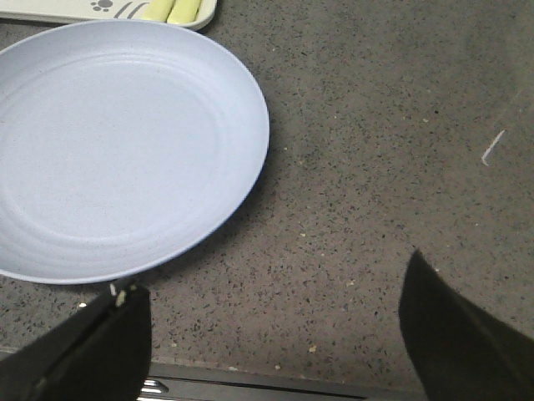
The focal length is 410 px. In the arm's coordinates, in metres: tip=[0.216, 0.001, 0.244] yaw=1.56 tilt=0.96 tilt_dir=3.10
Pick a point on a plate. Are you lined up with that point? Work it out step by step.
Plate: at (134, 121)
Where the gripper would land if lowered straight down: (267, 387)
Gap right in the image ≈ -0.100 m
Gap up in the image ≈ 0.186 m
Image right, in the arm's axes = (cos(yaw), sin(yaw)) = (cos(1.56), sin(1.56)) = (0.011, 1.000)
Image up, in the arm's axes = (-sin(yaw), cos(yaw)) = (-1.000, 0.011)
Move = gap right × image right + gap up × image up = -0.100 × (0.011, 1.000) + 0.186 × (-1.000, 0.011) = (-0.187, -0.098) m
New position = tip + move = (0.216, 0.001) + (-0.187, -0.098) = (0.029, -0.097) m
Length of the move = √((-0.187)² + (-0.098)²) = 0.211 m
Lined up (within 0.02 m)? 0.211 ≥ 0.02, so no
